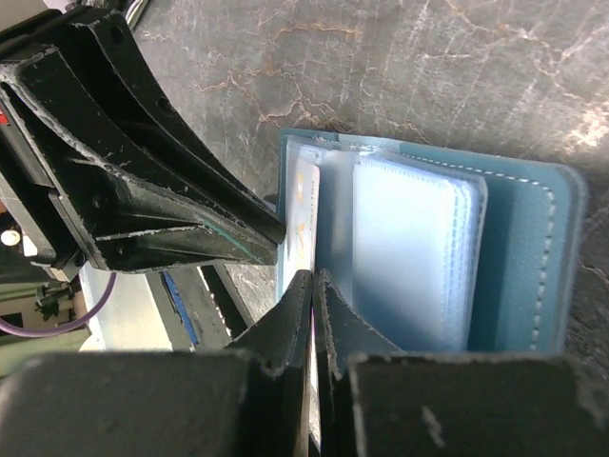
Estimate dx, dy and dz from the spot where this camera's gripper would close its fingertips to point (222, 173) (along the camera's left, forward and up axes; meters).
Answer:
(0.041, 0.039, 0.043)

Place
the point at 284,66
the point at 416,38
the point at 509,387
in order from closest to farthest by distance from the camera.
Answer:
the point at 509,387 → the point at 416,38 → the point at 284,66

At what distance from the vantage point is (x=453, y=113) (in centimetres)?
12.8

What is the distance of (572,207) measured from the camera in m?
0.097

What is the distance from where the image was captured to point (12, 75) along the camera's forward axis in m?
0.128

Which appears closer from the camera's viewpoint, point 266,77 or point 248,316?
point 266,77

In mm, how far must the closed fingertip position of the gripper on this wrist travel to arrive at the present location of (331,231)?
18

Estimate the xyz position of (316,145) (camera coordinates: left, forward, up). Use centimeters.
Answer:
(-0.5, 16.4, 3.3)

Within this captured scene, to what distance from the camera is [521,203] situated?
0.106 metres

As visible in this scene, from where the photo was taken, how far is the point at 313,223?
0.522ft

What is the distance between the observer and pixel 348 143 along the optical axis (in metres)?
0.162

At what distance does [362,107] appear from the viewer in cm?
16.1

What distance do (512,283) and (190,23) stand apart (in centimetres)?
28.2

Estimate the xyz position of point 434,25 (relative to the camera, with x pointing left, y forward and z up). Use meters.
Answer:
(-0.042, 0.131, 0.065)

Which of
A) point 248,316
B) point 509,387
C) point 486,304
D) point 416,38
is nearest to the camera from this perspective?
point 509,387

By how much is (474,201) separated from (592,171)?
0.095 ft

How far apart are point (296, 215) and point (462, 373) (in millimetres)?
148

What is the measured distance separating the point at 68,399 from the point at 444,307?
0.094m

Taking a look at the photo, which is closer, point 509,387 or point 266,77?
point 509,387

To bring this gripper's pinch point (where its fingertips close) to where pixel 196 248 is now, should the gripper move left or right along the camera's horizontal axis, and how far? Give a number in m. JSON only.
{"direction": "left", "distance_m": 0.056}

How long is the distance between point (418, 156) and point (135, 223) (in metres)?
0.129

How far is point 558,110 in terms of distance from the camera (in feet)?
0.338

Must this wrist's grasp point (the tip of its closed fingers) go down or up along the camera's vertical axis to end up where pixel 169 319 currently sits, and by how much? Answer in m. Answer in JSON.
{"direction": "down", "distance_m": 0.068}

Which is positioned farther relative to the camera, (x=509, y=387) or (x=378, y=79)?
(x=378, y=79)

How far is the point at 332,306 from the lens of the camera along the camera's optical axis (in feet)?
0.345

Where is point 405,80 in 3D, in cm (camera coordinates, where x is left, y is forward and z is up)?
(-3.5, 14.2, 5.2)

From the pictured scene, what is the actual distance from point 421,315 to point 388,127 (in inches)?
2.81
